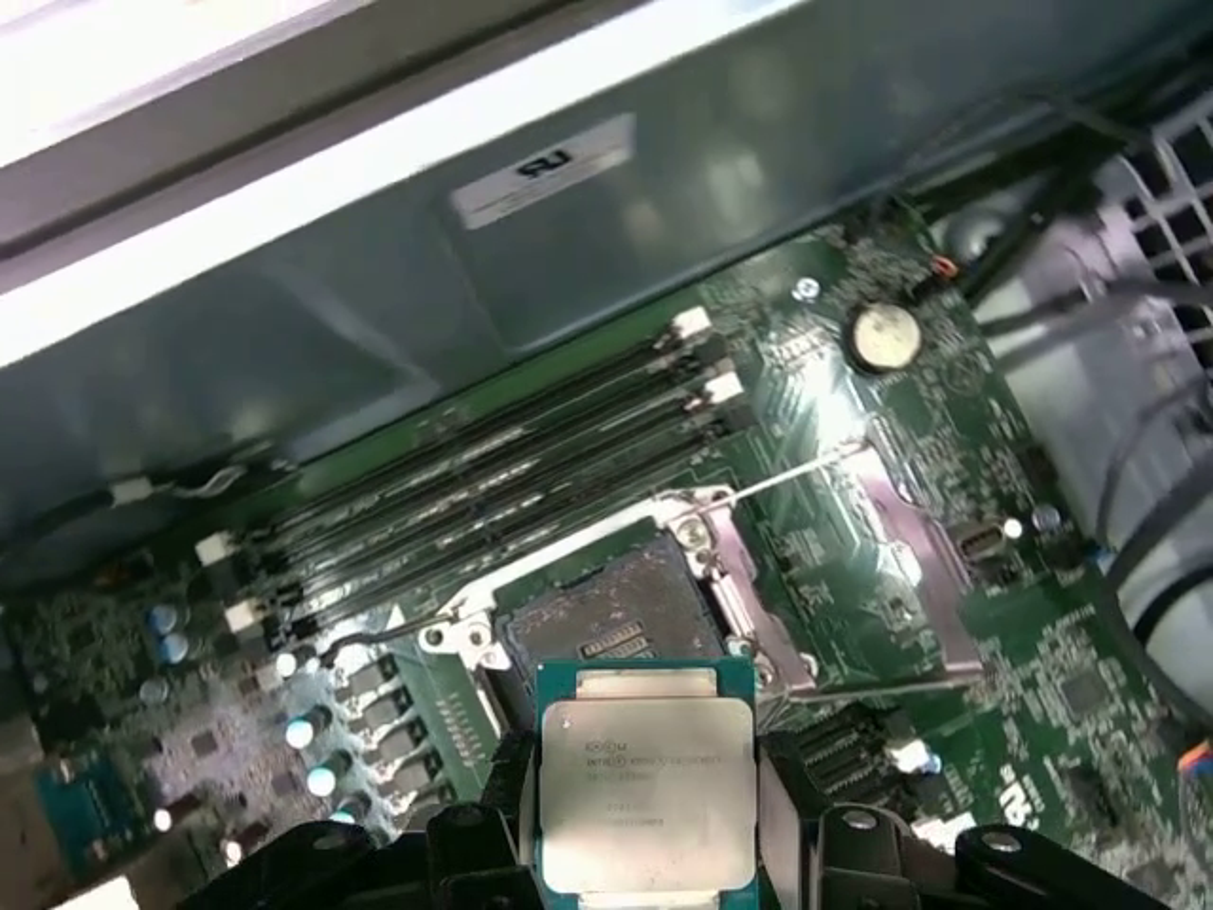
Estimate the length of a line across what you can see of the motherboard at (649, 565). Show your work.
Physical span ≈ 30.0 cm
Edges: (103, 565), (1092, 566)
Apparent span = √((1092 − 103)² + (566 − 565)²) = 989 px
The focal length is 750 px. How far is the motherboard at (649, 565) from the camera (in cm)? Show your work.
Depth = focal length × physical span / apparent span = 750 × 30.0 / 989 = 22.8 cm
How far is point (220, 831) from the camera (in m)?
0.220
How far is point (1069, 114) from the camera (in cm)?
21.2
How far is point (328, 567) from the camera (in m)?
0.222
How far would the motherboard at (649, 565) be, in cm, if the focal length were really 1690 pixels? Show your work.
Depth = focal length × physical span / apparent span = 1690 × 30.0 / 989 = 51.3 cm
